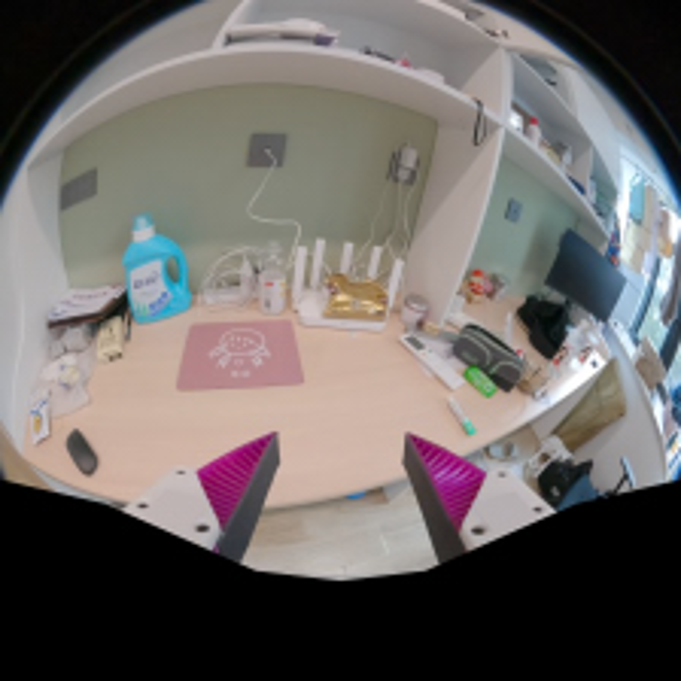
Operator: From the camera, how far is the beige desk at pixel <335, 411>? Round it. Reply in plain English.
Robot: Seen from the camera, the beige desk at pixel <335, 411> lies at a depth of 48 cm.
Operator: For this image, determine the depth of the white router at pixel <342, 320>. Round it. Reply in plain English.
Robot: The white router at pixel <342, 320> sits 65 cm from the camera.
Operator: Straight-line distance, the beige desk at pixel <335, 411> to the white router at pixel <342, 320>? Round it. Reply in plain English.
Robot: The beige desk at pixel <335, 411> and the white router at pixel <342, 320> sit about 25 cm from each other.
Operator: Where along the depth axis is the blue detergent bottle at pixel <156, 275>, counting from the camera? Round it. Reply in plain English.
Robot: Looking through the camera, the blue detergent bottle at pixel <156, 275> is about 51 cm away.
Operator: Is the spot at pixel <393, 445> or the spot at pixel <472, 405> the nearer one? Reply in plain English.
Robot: In the depth comparison of the spot at pixel <393, 445> and the spot at pixel <472, 405>, the closer one is the spot at pixel <393, 445>.
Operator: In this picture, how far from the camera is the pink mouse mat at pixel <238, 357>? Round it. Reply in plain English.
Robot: The pink mouse mat at pixel <238, 357> lies at roughly 54 cm from the camera.
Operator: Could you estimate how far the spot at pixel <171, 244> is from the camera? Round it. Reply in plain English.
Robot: Seen from the camera, the spot at pixel <171, 244> lies at a depth of 51 cm.
